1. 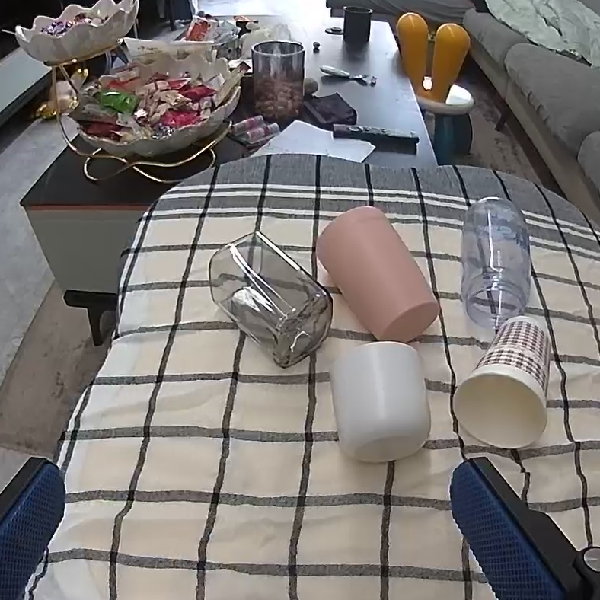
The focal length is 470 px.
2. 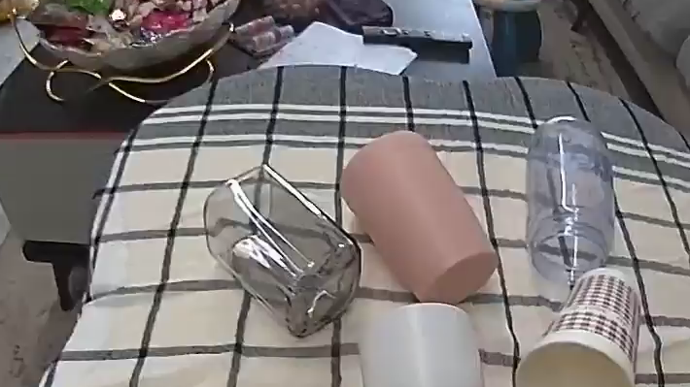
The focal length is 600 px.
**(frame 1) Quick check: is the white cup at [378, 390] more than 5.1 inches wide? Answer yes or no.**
No

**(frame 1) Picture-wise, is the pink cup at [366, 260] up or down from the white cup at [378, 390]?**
Up

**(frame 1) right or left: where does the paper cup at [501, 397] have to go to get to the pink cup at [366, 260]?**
Left

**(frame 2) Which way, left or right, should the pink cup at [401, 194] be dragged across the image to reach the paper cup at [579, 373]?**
Right

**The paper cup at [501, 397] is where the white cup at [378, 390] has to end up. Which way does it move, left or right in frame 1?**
Right

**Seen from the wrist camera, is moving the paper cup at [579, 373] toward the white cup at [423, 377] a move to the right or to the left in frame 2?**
Left

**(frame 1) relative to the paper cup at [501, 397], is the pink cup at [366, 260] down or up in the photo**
Up

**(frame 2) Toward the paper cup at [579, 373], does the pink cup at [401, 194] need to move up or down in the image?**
Down

